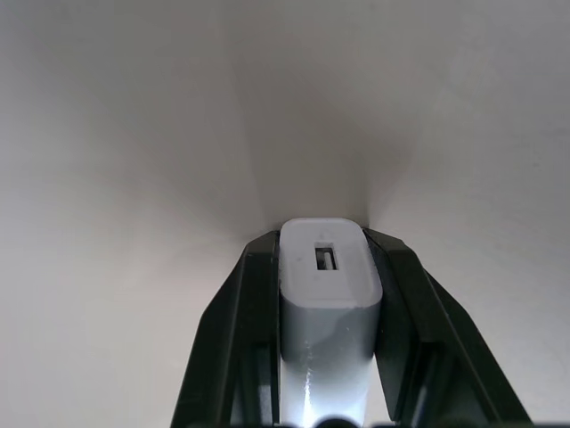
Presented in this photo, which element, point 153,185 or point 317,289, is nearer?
point 317,289

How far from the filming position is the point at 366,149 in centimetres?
8.9

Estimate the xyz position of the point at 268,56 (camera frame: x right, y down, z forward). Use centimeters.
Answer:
(-0.4, -3.6, 7.9)

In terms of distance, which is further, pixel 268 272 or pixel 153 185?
pixel 153 185

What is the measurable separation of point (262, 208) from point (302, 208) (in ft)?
0.037

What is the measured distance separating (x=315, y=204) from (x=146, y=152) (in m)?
0.047

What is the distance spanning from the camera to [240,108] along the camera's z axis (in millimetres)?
85

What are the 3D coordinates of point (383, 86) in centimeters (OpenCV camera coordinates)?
(2.3, -3.0, 8.1)

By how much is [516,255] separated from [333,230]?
59 mm

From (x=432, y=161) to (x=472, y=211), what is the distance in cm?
2.1

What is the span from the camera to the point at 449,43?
77mm

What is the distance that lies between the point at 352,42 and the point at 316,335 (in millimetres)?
64

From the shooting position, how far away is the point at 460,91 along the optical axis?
0.081 m

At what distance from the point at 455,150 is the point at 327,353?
59 mm

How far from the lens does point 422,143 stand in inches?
3.45

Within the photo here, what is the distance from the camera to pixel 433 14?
0.074 meters

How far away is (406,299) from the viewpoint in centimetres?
6.7

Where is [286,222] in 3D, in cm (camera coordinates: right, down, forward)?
(0.1, 0.2, 10.1)

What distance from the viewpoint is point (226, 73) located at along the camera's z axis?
0.081 metres

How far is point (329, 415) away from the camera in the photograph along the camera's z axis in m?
0.085
